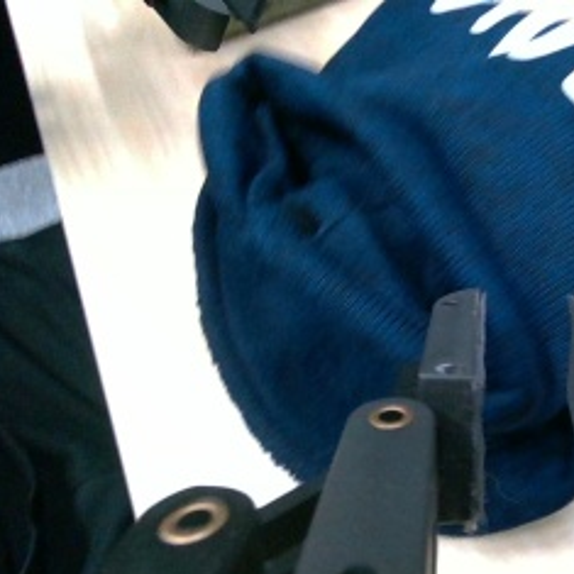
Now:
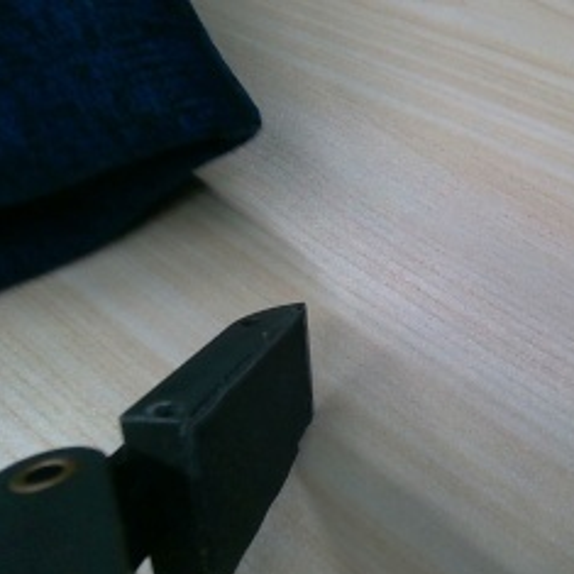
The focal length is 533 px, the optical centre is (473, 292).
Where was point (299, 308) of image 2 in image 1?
on the gripper
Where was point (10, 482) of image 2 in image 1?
on the gripper
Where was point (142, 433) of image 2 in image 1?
on the gripper
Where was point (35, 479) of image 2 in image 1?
on the gripper
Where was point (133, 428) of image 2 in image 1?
on the gripper
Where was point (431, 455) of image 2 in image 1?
out of view
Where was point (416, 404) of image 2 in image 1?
out of view
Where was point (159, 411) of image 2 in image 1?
on the gripper
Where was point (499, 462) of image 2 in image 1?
out of view
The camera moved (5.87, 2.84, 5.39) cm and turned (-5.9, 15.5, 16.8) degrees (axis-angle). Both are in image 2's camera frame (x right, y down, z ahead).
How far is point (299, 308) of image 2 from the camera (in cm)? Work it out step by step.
Same point in image 1: it moves with the camera, so can't triangulate
Depth ≈ 8.1 cm
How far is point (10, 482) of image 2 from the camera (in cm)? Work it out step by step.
Same point in image 1: it moves with the camera, so can't triangulate
Depth ≈ 4.9 cm
